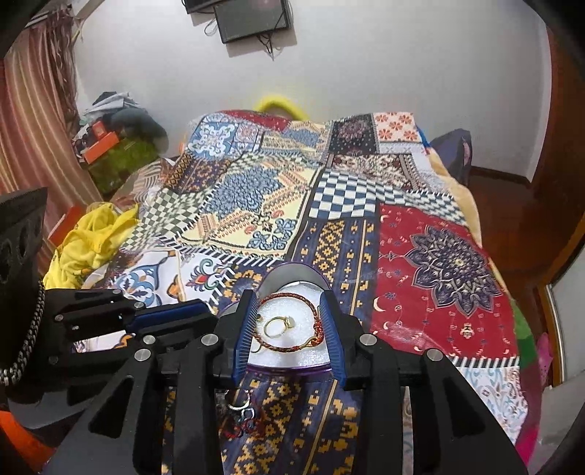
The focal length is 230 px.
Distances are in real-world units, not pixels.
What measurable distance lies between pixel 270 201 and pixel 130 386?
11.20 inches

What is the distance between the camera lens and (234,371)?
67 mm

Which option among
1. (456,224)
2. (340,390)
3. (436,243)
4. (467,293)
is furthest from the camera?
(456,224)

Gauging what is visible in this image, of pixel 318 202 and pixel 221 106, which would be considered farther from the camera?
pixel 221 106

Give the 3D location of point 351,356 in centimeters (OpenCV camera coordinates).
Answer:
(2.4, 4.2, 7.2)

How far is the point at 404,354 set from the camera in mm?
69

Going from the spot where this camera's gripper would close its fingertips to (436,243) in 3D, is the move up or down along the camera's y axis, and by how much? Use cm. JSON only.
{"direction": "up", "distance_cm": 3.5}

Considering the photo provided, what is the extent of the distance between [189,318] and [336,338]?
90 mm

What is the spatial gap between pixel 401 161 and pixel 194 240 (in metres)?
0.494

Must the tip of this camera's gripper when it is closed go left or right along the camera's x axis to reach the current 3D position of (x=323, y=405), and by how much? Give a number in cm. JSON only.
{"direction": "right", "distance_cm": 2.6}

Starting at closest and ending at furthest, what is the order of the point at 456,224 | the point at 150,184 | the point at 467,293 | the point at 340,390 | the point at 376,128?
1. the point at 340,390
2. the point at 467,293
3. the point at 456,224
4. the point at 376,128
5. the point at 150,184

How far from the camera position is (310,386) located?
0.471 feet

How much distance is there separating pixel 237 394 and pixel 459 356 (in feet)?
0.591

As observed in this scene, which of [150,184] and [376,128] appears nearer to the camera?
[376,128]

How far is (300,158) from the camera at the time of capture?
0.502 metres

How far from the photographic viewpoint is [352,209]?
10.86 inches

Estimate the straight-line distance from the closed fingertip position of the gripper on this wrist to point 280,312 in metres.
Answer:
0.055

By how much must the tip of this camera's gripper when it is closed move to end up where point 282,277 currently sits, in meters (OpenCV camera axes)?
(-0.003, -0.005, 0.069)

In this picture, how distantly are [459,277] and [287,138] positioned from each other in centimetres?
52.2

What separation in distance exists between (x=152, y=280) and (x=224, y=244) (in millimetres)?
103

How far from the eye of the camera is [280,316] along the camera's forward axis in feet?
0.578

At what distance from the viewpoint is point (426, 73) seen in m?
0.829

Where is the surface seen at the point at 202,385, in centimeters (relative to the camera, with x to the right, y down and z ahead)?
(-2.5, 4.4, 5.5)

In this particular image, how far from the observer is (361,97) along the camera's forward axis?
3.512ft

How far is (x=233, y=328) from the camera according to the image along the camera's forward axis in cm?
8.7

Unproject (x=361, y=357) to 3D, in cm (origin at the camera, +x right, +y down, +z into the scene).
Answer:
(2.8, 4.2, 7.1)

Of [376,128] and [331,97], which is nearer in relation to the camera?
[376,128]
